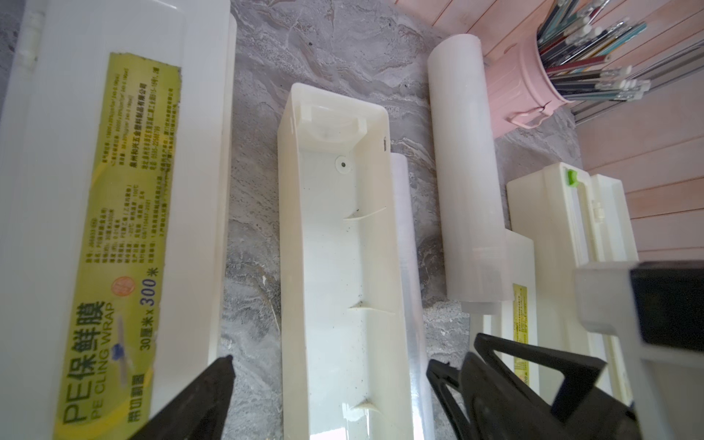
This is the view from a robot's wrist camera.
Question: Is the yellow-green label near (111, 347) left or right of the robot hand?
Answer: left

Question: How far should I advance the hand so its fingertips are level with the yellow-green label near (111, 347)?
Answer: roughly 0.8 centimeters

